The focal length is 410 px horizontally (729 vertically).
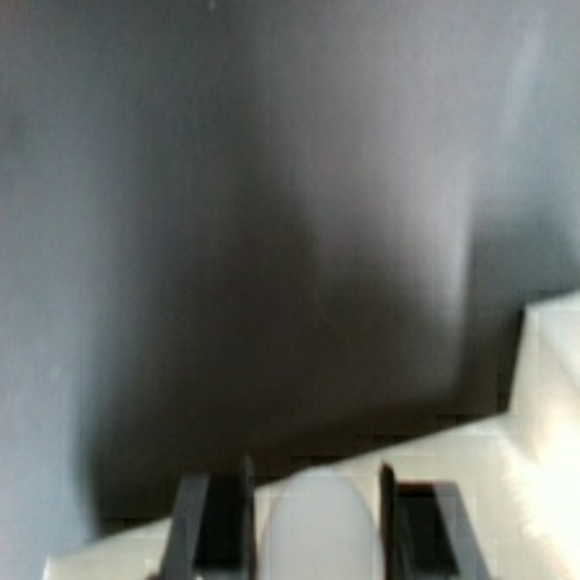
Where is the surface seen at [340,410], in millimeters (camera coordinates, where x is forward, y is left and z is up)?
(112, -13, -19)

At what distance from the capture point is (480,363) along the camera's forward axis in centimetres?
11.5

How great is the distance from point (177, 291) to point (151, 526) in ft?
0.14

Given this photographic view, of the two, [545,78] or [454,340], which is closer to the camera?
[545,78]

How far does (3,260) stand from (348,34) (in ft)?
0.24

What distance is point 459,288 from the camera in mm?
105

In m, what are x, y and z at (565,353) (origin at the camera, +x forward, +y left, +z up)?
(0.101, -0.067, -0.009)

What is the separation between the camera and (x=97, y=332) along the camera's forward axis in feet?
0.30

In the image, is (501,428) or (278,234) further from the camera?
(501,428)

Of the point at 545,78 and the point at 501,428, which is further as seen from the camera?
the point at 501,428

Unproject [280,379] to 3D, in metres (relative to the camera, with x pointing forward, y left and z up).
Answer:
(0.105, 0.003, -0.014)

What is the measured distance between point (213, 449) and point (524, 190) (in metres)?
0.09

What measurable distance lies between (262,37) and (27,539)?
9.5cm

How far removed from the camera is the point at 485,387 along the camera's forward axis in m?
0.12

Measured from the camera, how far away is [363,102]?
0.08m

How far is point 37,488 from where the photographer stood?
0.335ft

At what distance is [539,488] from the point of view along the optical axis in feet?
0.32

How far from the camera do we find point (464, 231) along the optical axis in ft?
0.33

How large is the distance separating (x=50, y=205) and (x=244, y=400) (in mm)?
50

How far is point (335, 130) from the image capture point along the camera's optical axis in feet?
0.28

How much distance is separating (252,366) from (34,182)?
2.00 inches
